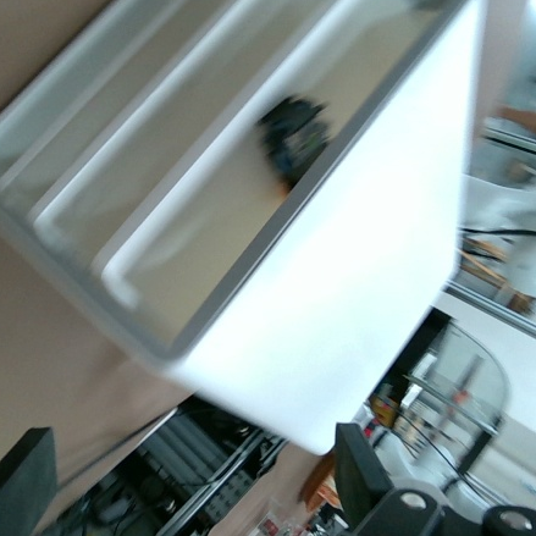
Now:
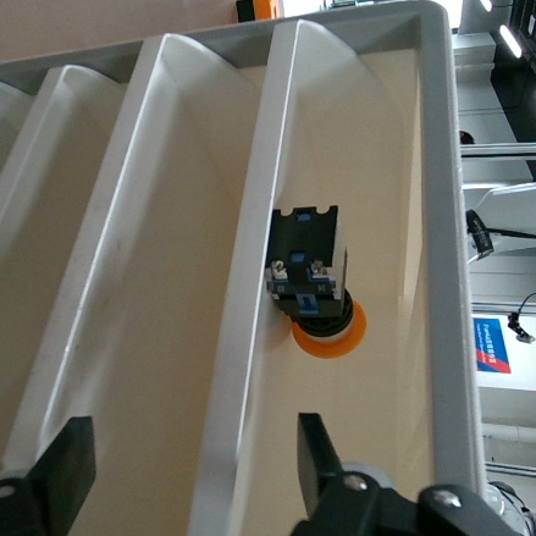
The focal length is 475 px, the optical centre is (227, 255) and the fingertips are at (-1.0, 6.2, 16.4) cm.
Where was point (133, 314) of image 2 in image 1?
[183, 127]
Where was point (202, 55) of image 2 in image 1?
out of view
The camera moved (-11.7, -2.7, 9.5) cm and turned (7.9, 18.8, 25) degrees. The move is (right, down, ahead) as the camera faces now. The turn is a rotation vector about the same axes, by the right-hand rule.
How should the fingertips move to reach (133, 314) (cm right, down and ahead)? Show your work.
In image 1: (183, 127)
Lens distortion: small
Without the rotation = (183, 127) rotated by (-7.9, -18.8, -25) degrees = (-19, 252)
Disparity in x = -19 - 133 = -152 px
Pixels from centre = -19 - 227 = -246 px
Depth = (focal length * move right - pixels from centre * move ahead) / disparity = (475 * (-11.7) - (-246) * 9.5) / (-152) = (-5557.5 - (-2337)) / (-152) = -3220.5 / (-152) = 21.2 cm
Right of the camera = (x - centre x) * depth / focal length = (133 - 227) * 21.2 / 475 = -4.2 cm
Down from the camera = (y - centre y) * depth / focal length = (314 - 255) * 21.2 / 475 = 2.6 cm
Offset = (right, down, depth) - fingertips = (-4.2, 2.6, 21.2) - (-1.0, 6.2, 16.4) = (-3.2, -3.6, 4.8) cm
Between the fingers? no
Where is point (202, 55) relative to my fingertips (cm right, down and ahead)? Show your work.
In image 1: out of view, so can't triangulate
Estimated depth ~ 23.7 cm
Right of the camera = (x - centre x) * depth / focal length = (202 - 227) * 23.7 / 475 = -1.2 cm
Down from the camera = (y - centre y) * depth / focal length = (55 - 255) * 23.7 / 475 = -10.0 cm
Offset = (right, down, depth) - fingertips = (-1.2, -10.0, 23.7) - (-1.0, 6.2, 16.4) = (-0.2, -16.2, 7.3) cm
Between the fingers? no
